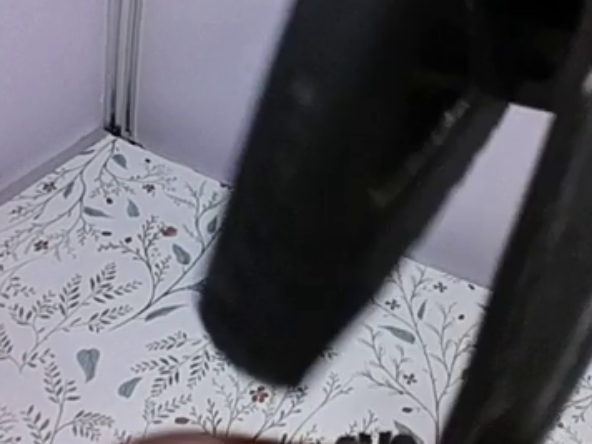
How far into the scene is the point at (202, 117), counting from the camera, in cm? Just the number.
67.3
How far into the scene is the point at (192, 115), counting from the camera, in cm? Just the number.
67.8
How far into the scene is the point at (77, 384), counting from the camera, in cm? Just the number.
39.7
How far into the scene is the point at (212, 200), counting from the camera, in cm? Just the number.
60.6
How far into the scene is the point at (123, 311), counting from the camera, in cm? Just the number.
46.4
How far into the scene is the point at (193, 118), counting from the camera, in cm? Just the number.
67.8
